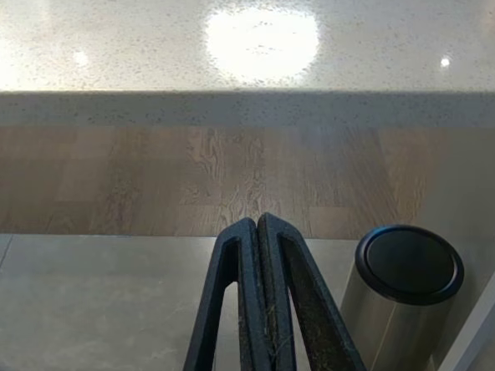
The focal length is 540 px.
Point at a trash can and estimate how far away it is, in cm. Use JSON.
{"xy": [407, 273], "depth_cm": 101.2}
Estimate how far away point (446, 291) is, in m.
0.983
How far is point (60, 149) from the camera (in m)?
1.741
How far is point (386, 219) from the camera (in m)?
1.510
